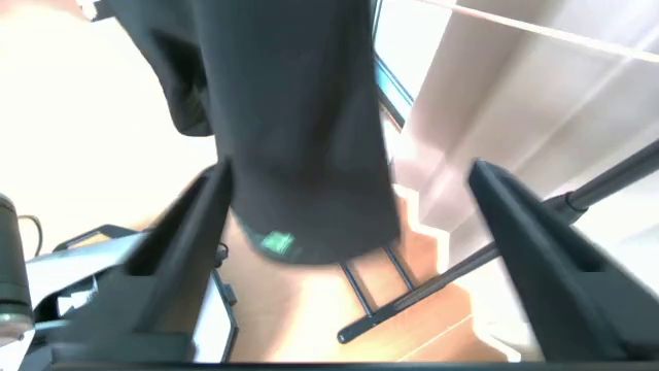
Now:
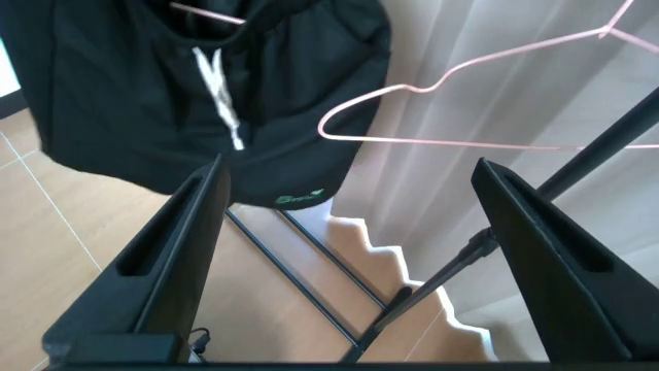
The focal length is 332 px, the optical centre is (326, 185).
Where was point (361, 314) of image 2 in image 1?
[386, 290]
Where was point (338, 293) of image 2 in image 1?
[367, 259]
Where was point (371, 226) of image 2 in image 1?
[423, 201]
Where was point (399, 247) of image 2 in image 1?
[446, 234]
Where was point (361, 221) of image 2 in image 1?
[416, 193]
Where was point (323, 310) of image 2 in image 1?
[347, 271]
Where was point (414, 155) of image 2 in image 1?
[494, 124]
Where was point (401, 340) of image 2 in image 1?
[419, 328]
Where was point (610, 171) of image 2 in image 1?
out of view
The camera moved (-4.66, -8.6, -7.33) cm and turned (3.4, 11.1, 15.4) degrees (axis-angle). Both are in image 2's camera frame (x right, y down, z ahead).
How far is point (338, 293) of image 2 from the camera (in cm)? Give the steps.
Match in image 1: (367, 259)
Lens distortion: small
Without the rotation = (367, 259) rotated by (-3.4, -11.1, -15.4) degrees = (324, 274)
Disparity in y = 274 − 293 = -19 px
Pixels from centre = 274 − 185 = 89 px
Depth = (focal length × move down − pixels from centre × move ahead) / disparity = (332 × (-8.6) − 89 × (-7.33)) / (-19) = (-2855.2 − (-652.37)) / (-19) = -2202.83 / (-19) = 115.9 cm
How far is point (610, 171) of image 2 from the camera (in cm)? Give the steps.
Match in image 1: out of view, so can't triangulate
Depth by eye ≈ 52.1 cm
